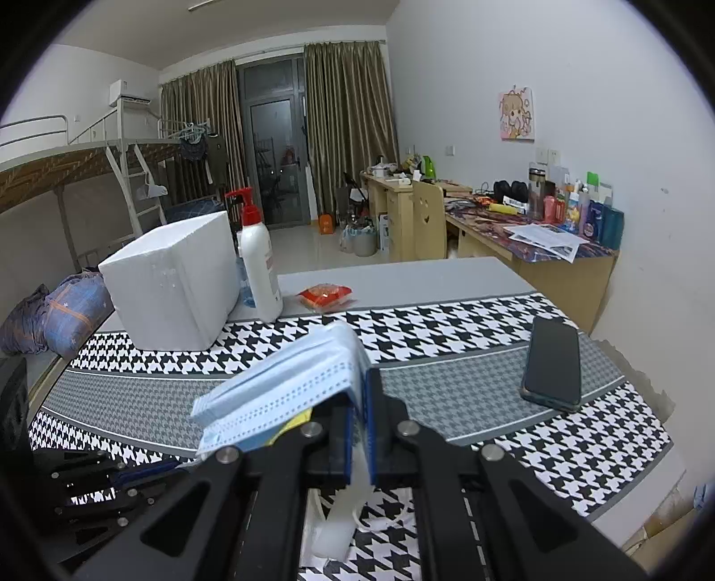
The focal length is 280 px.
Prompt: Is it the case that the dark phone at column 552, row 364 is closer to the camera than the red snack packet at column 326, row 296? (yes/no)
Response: yes

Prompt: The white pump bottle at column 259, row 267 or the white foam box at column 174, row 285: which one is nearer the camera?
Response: The nearer one is the white foam box.

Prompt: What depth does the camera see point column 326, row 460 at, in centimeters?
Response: 7 centimeters, roughly.

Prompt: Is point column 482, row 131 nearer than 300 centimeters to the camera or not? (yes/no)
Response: yes

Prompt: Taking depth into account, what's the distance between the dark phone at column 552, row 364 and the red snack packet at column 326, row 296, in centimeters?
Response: Estimated: 32 centimeters.

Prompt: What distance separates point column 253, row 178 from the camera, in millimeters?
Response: 3472 millimeters.

